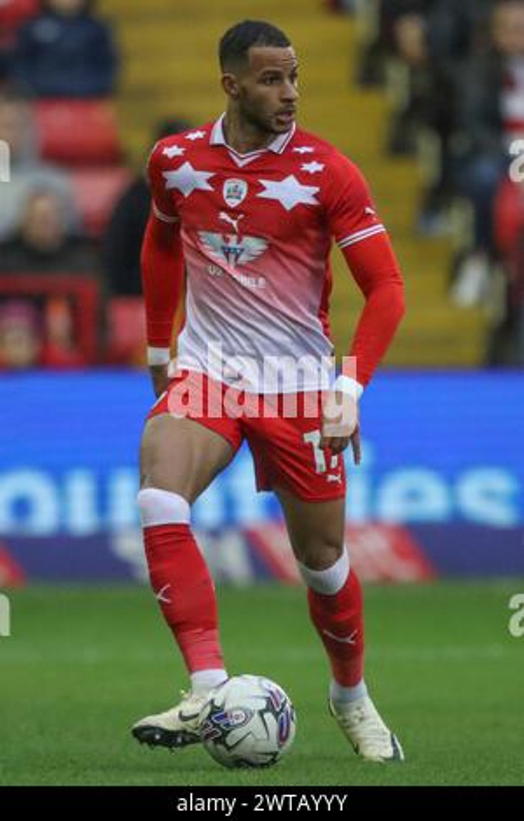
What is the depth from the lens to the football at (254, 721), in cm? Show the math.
Edge pixels: (201, 721), (296, 721)
True size parallel to the image plane ≈ 28.6 cm
Size in the image = 296 - 201 = 95 px
Focal length ≈ 2610 px
Distance = focal length × true size / size in the image = 2610 × 28.6 / 95 = 785.7 cm
